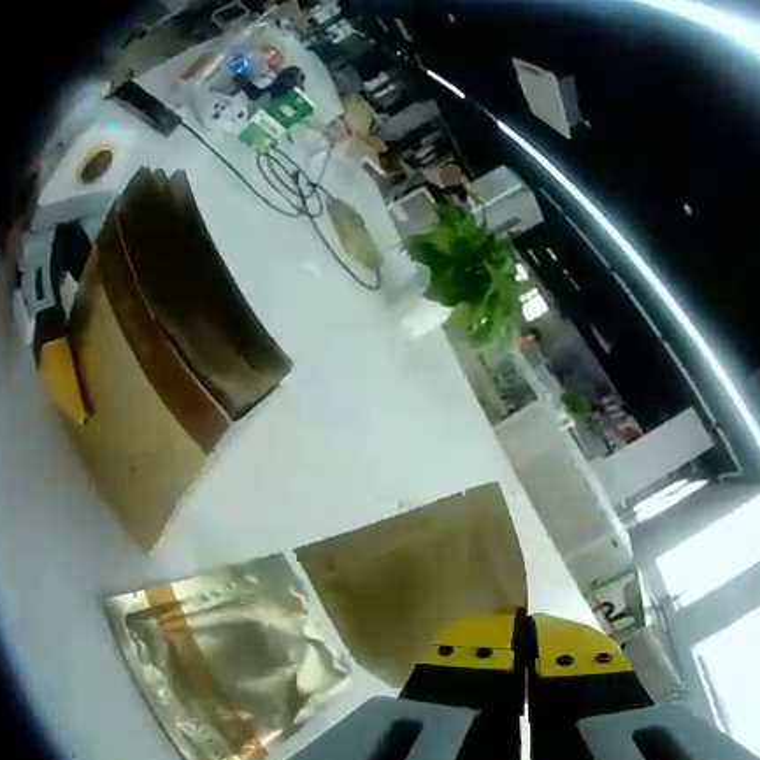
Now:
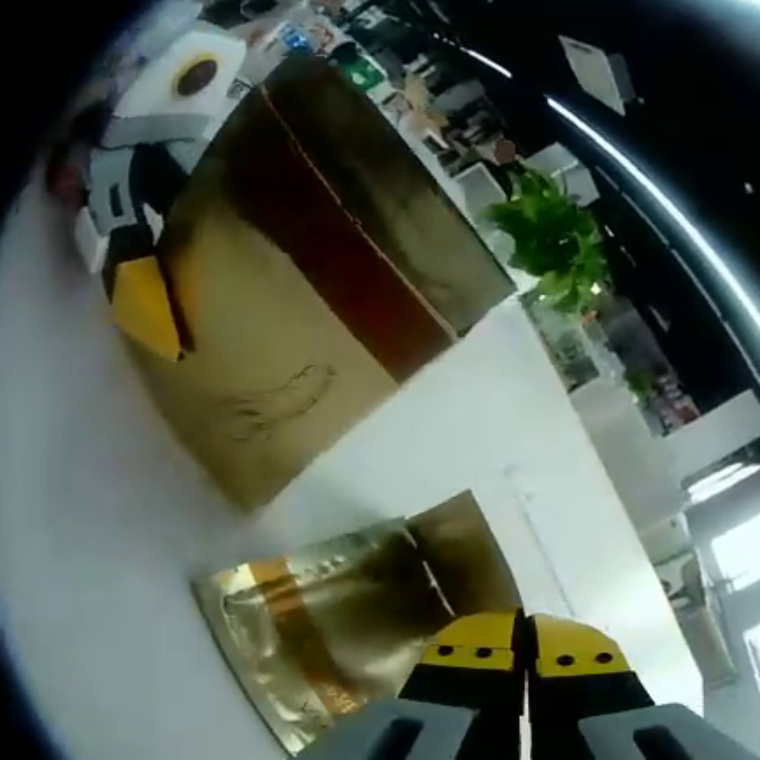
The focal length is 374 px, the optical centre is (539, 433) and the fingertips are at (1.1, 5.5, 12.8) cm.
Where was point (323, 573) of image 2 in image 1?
[205, 601]
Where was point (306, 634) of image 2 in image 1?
[191, 654]
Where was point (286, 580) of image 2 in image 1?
[175, 605]
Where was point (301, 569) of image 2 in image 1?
[185, 597]
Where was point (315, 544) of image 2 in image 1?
[200, 574]
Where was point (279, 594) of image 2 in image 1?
[169, 617]
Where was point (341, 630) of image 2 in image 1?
[221, 652]
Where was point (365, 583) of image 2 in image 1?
[243, 612]
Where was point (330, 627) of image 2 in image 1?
[212, 649]
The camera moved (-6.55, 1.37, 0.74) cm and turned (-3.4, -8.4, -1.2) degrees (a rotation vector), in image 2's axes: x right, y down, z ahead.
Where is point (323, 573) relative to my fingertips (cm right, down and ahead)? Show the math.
Same point in image 1: (205, 601)
Lens distortion: too large to triangulate
Estimated depth: about 16.4 cm
Right of the camera: about -11.4 cm
Down from the camera: about 7.4 cm
Offset = (right, down, depth) - fingertips = (-11.4, 7.4, 16.4) - (1.1, 5.5, 12.8) = (-12.5, 1.9, 3.6) cm
Is that point where the fingertips would close? no
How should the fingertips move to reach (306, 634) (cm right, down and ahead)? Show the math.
Same point in image 1: (191, 654)
Lens distortion: too large to triangulate
Estimated depth: about 13.3 cm
Right of the camera: about -11.1 cm
Down from the camera: about 9.6 cm
Offset = (right, down, depth) - fingertips = (-11.1, 9.6, 13.3) - (1.1, 5.5, 12.8) = (-12.2, 4.1, 0.5) cm
Is that point where the fingertips would close? no
